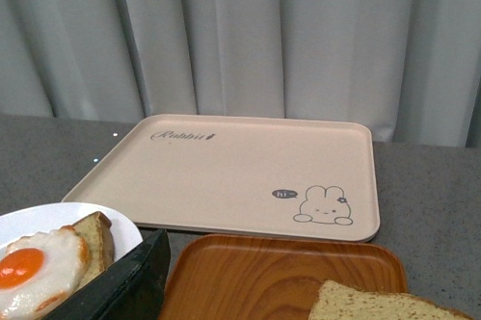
Query: Tell me whether the orange wooden tray @ (242, 292) is left or right of the end effector.
Result: Left
Query: Tell me whether the beige rabbit-printed tray @ (205, 173) is left or right of the end effector.
Result: Left
Query: Tell me whether the round glossy white plate @ (2, 229) is left or right of the end effector.
Result: Left
Query: Tell me whether the fried egg @ (42, 267) is left or right of the end effector.
Result: Left
Query: Along the gripper's pointing direction, how far is the fingertip plane from the beige rabbit-printed tray @ (205, 173)?
Result: 360 mm
Query: Up or down, and how much, to bring the fingers in line with the orange wooden tray @ (242, 292) in the wrist camera picture?
Result: Down by 222 mm
Query: What vertical offset, in the gripper frame, lies between the fried egg @ (42, 267) and the gripper's approach axis?
Result: Down by 186 mm
